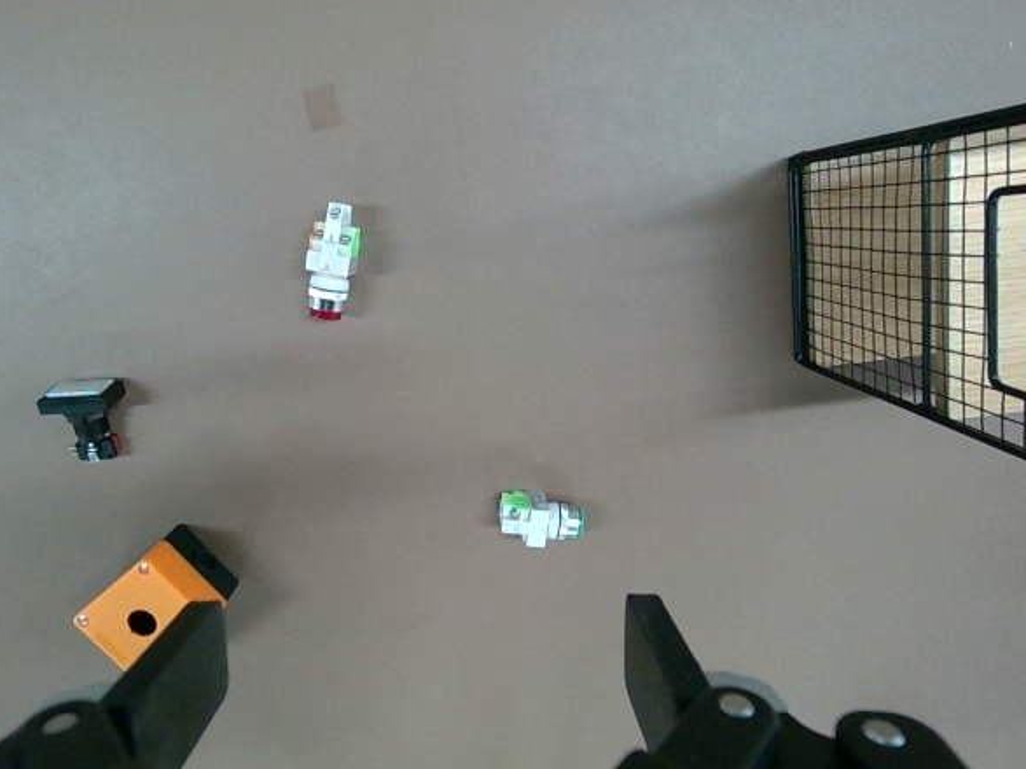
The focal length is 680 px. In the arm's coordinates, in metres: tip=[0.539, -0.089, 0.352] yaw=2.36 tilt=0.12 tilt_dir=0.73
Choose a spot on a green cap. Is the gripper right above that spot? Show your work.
Green cap: at (539, 516)
Where the gripper would land: (462, 341)
Gap right in the picture ≈ 0.057 m
Gap up in the picture ≈ -0.130 m
Picture right, in the arm's axes = (cos(yaw), sin(yaw)) = (cos(2.36), sin(2.36)) = (-0.710, 0.704)
Picture up, in the arm's axes = (-sin(yaw), cos(yaw)) = (-0.704, -0.710)
Move = gap right × picture right + gap up × picture up = 0.057 × (-0.710, 0.704) + (-0.130) × (-0.704, -0.710) = (0.051, 0.132) m
Target = tip + move = (0.539, -0.089) + (0.051, 0.132) = (0.590, 0.043) m
Length of the move = √(0.051² + 0.132²) = 0.142 m
Lined up (within 0.02 m)? 0.142 ≥ 0.02, so no
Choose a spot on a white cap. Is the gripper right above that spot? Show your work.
White cap: at (81, 390)
Where the gripper would land: (462, 341)
Gap right in the picture ≈ -0.284 m
Gap up in the picture ≈ -0.028 m
Picture right, in the arm's axes = (cos(yaw), sin(yaw)) = (cos(2.36), sin(2.36)) = (-0.710, 0.704)
Picture up, in the arm's axes = (-sin(yaw), cos(yaw)) = (-0.704, -0.710)
Move = gap right × picture right + gap up × picture up = -0.284 × (-0.710, 0.704) + (-0.028) × (-0.704, -0.710) = (0.221, -0.180) m
Target = tip + move = (0.539, -0.089) + (0.221, -0.180) = (0.760, -0.269) m
Length of the move = √(0.221² + (-0.180)²) = 0.285 m
Lined up (within 0.02 m)? 0.285 ≥ 0.02, so no
